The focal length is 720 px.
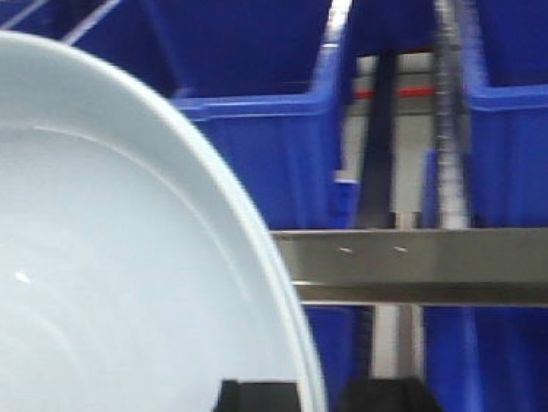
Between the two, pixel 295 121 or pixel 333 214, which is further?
pixel 333 214

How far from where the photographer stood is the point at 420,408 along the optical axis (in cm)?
10.2

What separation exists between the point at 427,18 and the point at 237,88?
13.66 inches

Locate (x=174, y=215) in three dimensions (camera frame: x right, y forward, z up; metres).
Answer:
(-0.020, 0.149, -0.002)

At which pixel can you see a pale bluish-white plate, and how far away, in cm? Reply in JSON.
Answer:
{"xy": [40, 317], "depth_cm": 15.9}

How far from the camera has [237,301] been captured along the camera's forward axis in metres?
0.15

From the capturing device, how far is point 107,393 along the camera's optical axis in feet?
0.50

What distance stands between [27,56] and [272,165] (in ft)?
2.11

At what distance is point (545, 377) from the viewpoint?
1245mm

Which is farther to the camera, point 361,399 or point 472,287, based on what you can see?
point 472,287

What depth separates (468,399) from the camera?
83.1cm

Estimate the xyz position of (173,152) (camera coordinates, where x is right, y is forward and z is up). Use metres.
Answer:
(-0.020, 0.143, 0.010)

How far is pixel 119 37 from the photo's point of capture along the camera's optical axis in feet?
3.60

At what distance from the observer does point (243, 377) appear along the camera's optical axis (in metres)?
0.14

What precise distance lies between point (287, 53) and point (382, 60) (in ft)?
0.74

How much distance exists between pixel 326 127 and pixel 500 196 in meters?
0.19

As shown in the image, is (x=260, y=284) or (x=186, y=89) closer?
(x=260, y=284)

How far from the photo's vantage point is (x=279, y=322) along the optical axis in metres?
0.13
